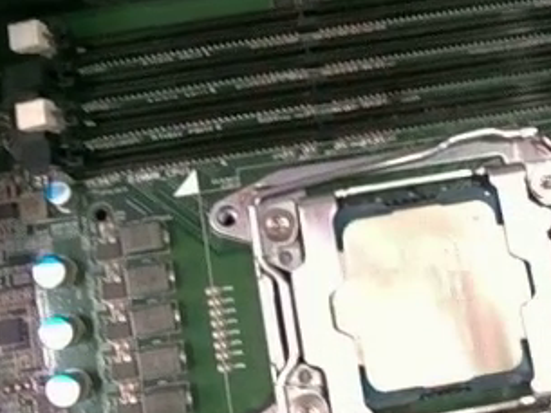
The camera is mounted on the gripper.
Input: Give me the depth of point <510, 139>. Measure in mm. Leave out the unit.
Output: 186
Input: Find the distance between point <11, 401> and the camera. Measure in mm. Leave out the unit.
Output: 179
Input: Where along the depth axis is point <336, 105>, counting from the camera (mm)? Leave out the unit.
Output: 189
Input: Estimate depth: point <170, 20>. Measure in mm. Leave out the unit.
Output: 194
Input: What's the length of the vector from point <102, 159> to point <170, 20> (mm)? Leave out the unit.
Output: 42
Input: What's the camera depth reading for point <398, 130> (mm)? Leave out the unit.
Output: 188
